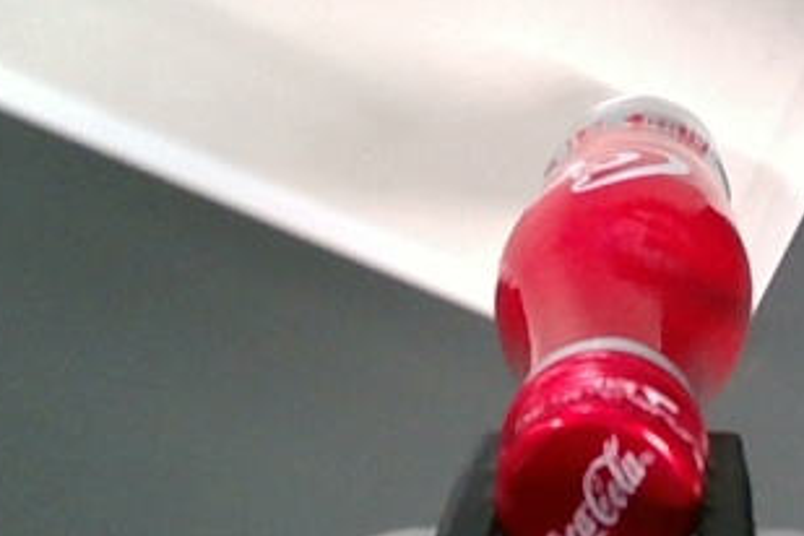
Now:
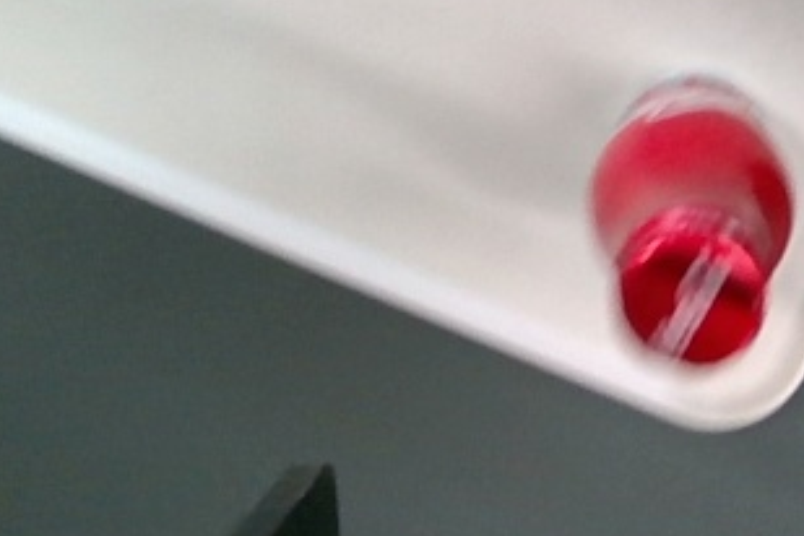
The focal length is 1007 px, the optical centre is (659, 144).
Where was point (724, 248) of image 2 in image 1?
moved
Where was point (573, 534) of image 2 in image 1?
hidden
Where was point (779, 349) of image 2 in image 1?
hidden
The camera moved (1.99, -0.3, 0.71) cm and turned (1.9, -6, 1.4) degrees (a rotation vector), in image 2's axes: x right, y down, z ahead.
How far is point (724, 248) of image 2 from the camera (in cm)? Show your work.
Same point in image 1: it moved, so can't triangulate
Depth ≈ 22.2 cm
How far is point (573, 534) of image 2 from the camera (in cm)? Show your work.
Same point in image 1: hidden, so can't triangulate
Depth ≈ 37.4 cm
